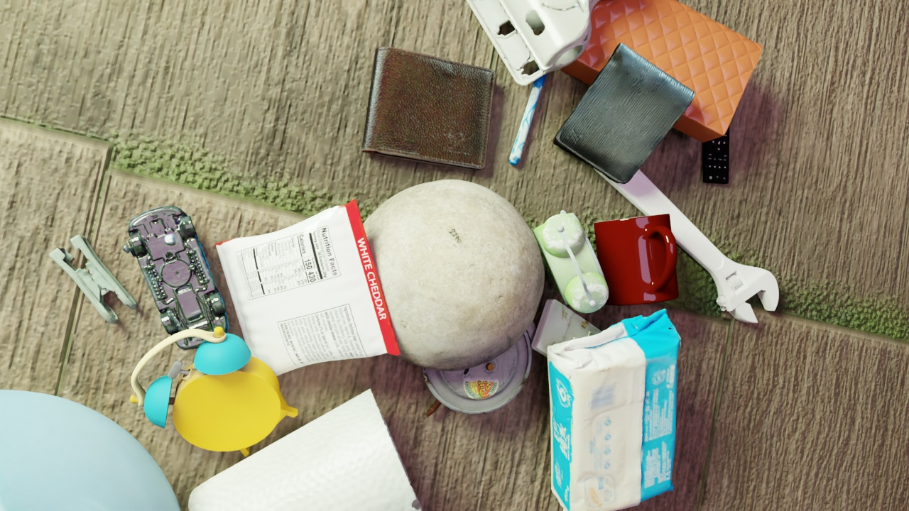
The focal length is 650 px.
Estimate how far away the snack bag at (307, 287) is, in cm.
54.9
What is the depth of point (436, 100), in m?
0.600
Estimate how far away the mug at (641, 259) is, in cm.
63.0
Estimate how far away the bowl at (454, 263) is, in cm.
56.0
